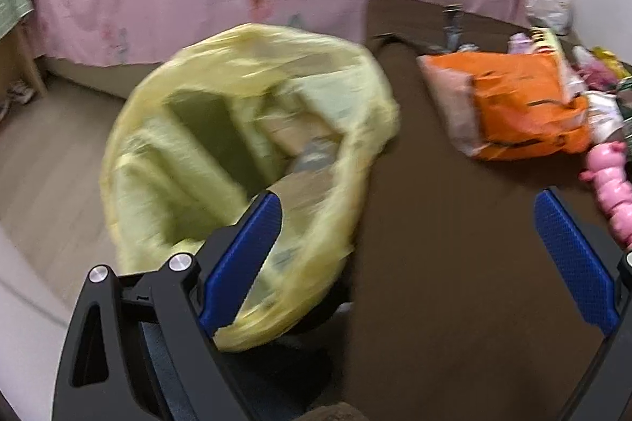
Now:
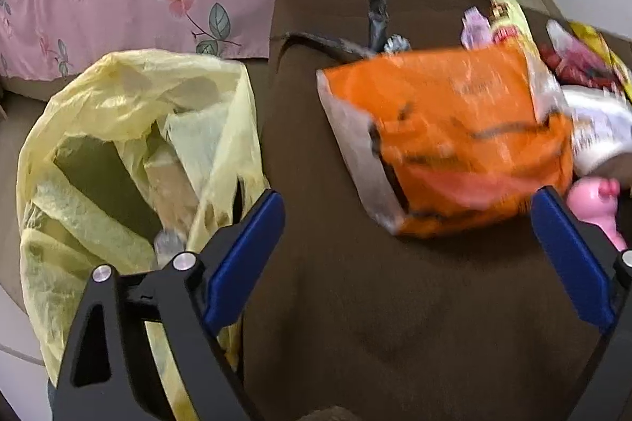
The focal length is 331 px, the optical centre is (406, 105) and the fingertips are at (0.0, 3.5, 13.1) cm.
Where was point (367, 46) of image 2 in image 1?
[447, 48]
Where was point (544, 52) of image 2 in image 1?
[571, 66]
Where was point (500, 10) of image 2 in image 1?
[538, 36]
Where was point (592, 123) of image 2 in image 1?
[606, 113]
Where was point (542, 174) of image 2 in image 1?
[570, 134]
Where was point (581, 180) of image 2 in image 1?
[597, 145]
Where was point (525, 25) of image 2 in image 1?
[558, 45]
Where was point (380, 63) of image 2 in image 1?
[461, 55]
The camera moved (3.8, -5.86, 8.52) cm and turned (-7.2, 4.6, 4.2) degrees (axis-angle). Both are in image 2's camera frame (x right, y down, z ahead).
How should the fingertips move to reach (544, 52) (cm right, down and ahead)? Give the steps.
Match in image 1: (571, 66)
Lens distortion: significant, but it mostly cancels in the depth
Corrected for the turn = (571, 66) rotated by (7.2, -4.6, -4.2) degrees = (538, 14)
Disparity in y = 14 - 52 = -38 px
Pixels from centre = 14 - 105 = -91 px
Depth = (focal length * move down - pixels from centre * move ahead) / disparity = (331 * (-5.86) - (-91) * 8.52) / (-38) = (-1939.66 - (-775.32)) / (-38) = -1164.34 / (-38) = 30.6 cm
Right of the camera: about 13.7 cm
Down from the camera: about -5.3 cm
From the fingertips = (right, down, depth) - fingertips = (13.7, -5.3, 30.6) - (0.0, 3.5, 13.1) = (13.7, -8.8, 17.5) cm
Between the fingers? no
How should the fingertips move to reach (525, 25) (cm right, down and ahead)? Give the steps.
Match in image 1: (558, 45)
Lens distortion: significant, but it mostly cancels in the depth
Corrected for the turn = (558, 45) rotated by (7.2, -4.6, -4.2) degrees = (525, -7)
Disparity in y = -7 - 25 = -32 px
Pixels from centre = -7 - 105 = -112 px
Depth = (focal length * move down - pixels from centre * move ahead) / disparity = (331 * (-5.86) - (-112) * 8.52) / (-32) = (-1939.66 - (-954.24)) / (-32) = -985.42 / (-32) = 30.8 cm
Right of the camera: about 11.9 cm
Down from the camera: about -8.0 cm
From the fingertips = (right, down, depth) - fingertips = (11.9, -8.0, 30.8) - (0.0, 3.5, 13.1) = (11.9, -11.5, 17.7) cm
Between the fingers? no
